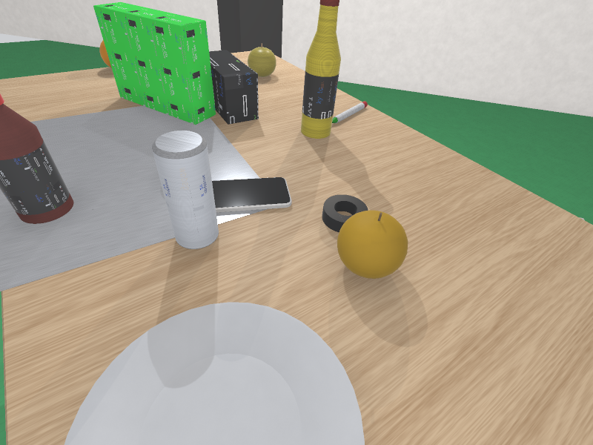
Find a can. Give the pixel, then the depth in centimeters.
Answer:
(187,187), 33.7 centimeters

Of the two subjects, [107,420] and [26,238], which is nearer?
[107,420]

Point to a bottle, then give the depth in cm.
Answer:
(322,74), 55.6 cm

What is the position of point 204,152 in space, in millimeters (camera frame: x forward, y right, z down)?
(330, -93, -70)

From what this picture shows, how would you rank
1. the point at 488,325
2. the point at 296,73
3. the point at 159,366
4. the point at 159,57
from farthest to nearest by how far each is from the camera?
the point at 296,73 > the point at 159,57 > the point at 488,325 > the point at 159,366

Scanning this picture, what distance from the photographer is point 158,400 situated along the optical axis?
0.271 metres

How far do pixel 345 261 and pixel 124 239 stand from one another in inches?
10.69

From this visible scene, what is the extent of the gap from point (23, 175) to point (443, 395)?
496 millimetres

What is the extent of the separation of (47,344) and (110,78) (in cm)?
71.1

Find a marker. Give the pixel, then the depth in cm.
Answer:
(349, 112), 70.8 cm

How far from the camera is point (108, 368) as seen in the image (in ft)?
0.899

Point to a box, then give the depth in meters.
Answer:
[233, 87], 0.616 meters

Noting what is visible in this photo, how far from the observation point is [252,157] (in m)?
0.569

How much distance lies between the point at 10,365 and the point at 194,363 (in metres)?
0.160

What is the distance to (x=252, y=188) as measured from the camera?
489 millimetres

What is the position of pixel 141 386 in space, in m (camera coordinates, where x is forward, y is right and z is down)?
(0.273, -0.129, 0.137)

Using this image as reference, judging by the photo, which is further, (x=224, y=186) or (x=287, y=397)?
(x=224, y=186)

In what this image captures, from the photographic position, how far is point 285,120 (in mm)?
686

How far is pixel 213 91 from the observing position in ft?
2.206

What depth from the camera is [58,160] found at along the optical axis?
20.70 inches

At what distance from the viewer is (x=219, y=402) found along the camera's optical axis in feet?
0.895
